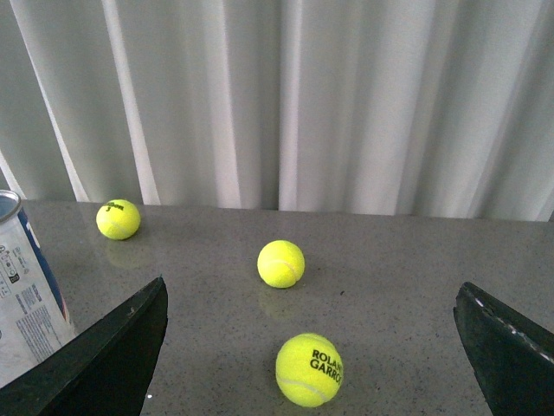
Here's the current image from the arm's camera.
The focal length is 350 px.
left or right from the jaws to the can at (26,287): left
forward fingertip travel left to the can at (26,287): 4.6 in
